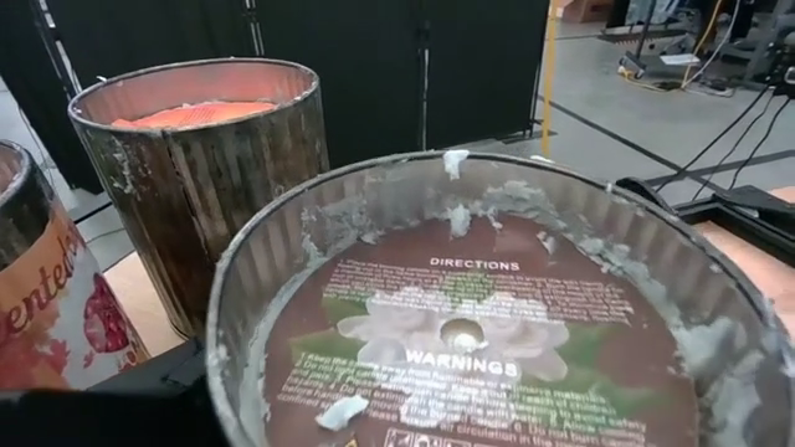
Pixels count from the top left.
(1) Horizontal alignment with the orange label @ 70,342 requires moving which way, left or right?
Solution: left
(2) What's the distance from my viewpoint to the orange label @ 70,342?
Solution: approximately 0.086m
